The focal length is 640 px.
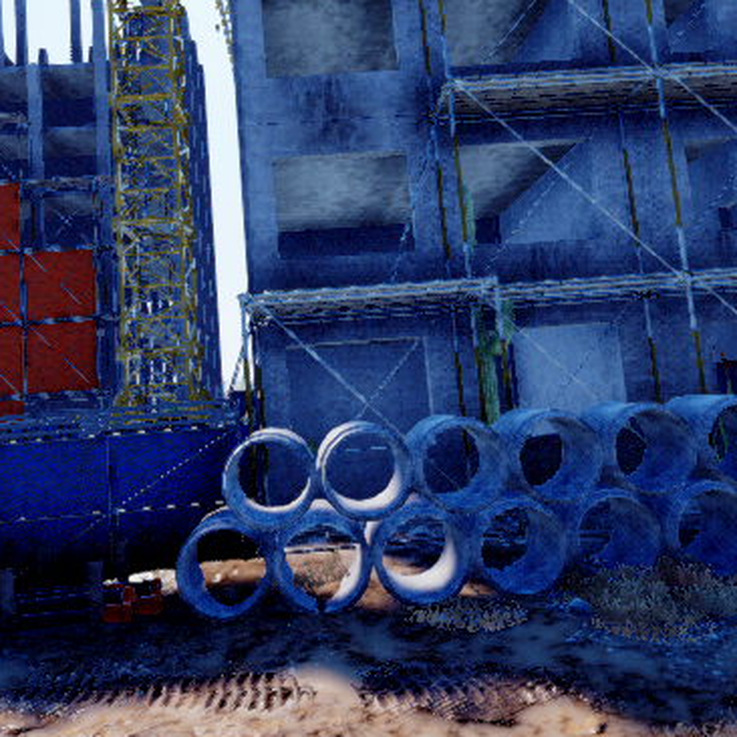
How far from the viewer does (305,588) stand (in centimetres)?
888

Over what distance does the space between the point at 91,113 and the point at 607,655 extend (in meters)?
44.2

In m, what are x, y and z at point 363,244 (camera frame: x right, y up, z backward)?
(-0.25, 4.25, -21.46)

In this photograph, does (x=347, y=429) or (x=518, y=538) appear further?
(x=518, y=538)

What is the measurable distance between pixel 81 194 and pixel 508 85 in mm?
31723

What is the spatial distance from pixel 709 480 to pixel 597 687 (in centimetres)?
399

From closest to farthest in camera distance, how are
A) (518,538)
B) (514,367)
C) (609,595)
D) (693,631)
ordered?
(693,631)
(609,595)
(518,538)
(514,367)

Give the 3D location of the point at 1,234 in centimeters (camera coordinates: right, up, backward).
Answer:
(-2037, 747, -3359)

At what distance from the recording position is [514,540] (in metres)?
10.8

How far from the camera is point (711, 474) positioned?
902cm

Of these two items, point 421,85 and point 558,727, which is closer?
point 558,727

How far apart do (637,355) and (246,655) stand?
10104mm

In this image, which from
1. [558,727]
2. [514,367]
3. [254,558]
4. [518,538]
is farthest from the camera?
[514,367]

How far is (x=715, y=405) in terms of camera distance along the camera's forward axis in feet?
29.7

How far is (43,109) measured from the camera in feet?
131

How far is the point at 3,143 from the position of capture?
37.1m

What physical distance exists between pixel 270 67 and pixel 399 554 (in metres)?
14.2

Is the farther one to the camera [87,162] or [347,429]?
[87,162]

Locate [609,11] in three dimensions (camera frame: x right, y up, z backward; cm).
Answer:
(527, 795, -1414)

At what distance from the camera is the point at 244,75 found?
1324cm

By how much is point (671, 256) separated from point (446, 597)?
9.45 metres

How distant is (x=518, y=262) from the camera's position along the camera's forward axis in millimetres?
13693

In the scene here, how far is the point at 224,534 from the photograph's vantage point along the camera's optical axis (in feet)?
31.7
